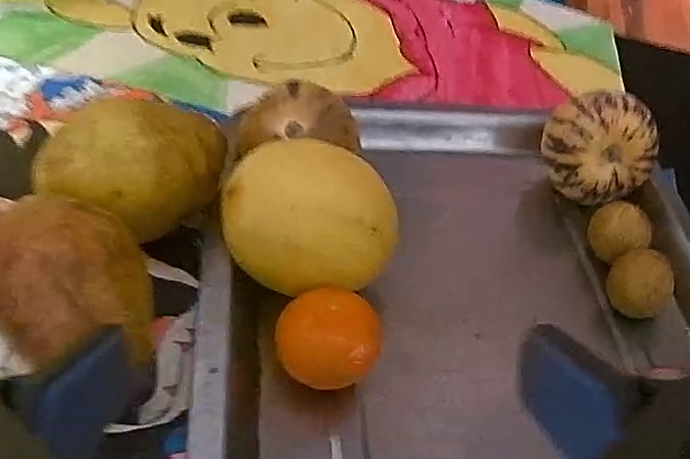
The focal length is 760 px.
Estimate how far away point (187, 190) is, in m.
0.27
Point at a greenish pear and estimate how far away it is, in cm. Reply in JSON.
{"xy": [131, 164], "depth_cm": 24.9}
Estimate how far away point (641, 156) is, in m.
0.30
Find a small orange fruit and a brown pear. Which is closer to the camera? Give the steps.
Small orange fruit: pixel (327, 338), depth ≈ 22.6 cm
Brown pear: pixel (69, 276), depth ≈ 19.9 cm
Compare the depths: 19.9 < 22.6
Closer to the camera: brown pear
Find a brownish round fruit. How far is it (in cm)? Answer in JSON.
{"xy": [299, 113], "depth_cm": 29.9}
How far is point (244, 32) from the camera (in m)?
0.45
